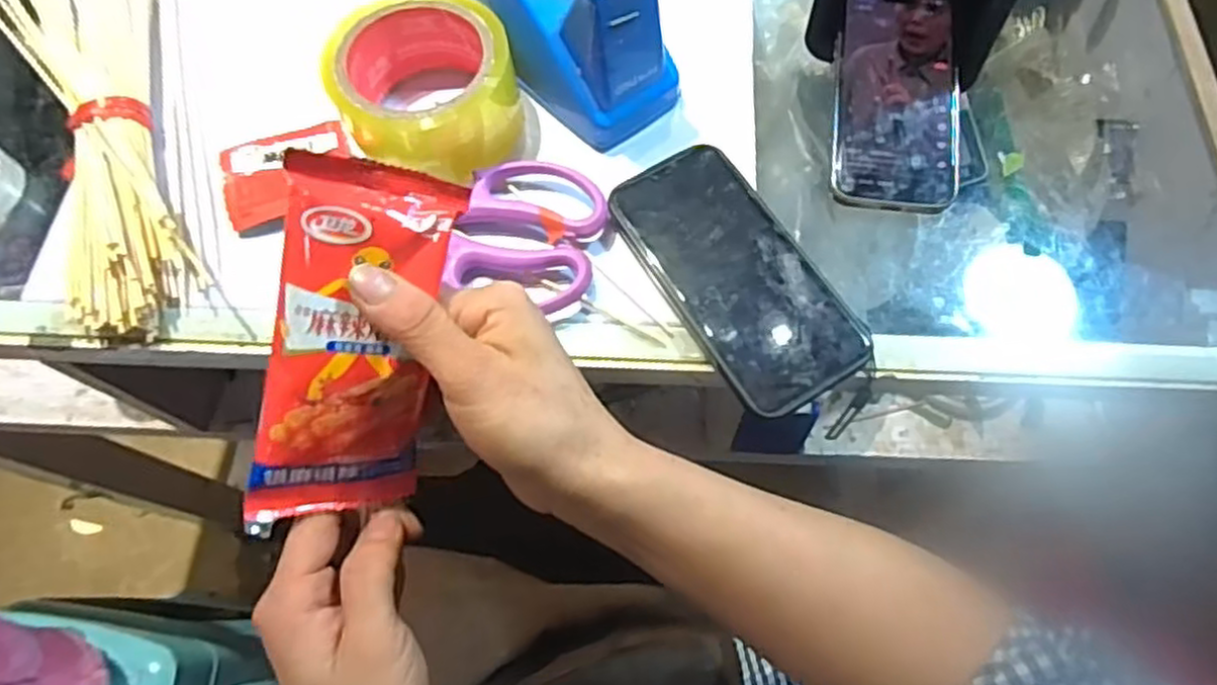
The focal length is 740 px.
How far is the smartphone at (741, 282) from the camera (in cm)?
40.3
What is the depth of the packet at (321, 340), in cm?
27.9
